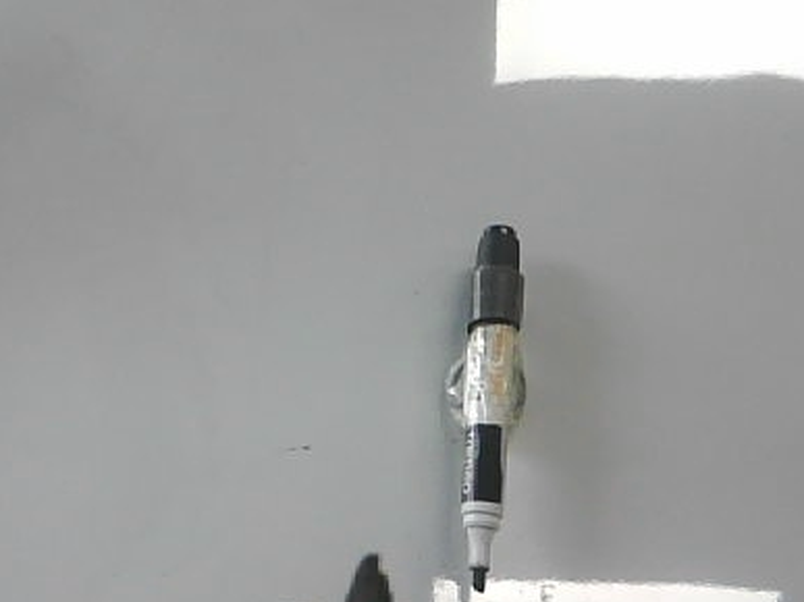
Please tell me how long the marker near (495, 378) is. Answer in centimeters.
11.7
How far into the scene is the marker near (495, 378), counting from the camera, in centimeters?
36.4
